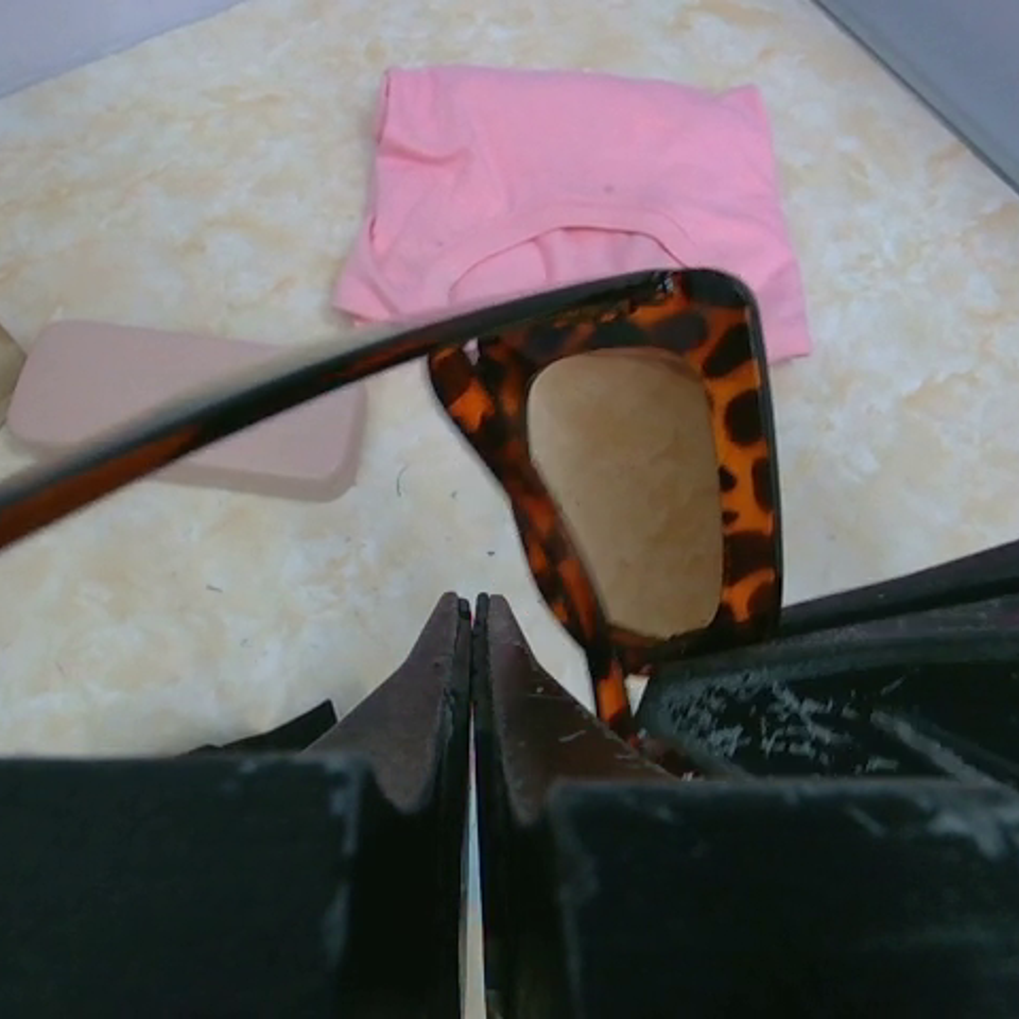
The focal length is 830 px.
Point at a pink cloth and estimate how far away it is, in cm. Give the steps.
Pixel: (519, 181)
Edge pixels: (372, 185), (784, 226)
Apparent span = √((784 - 372)² + (226 - 185)²) = 414 px
True span ≈ 23.3 cm
Depth = focal length · true span / apparent span = 830 · 23.3 / 414 = 46.7 cm
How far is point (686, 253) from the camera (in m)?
0.448
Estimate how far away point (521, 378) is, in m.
0.128
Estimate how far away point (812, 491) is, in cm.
42.3
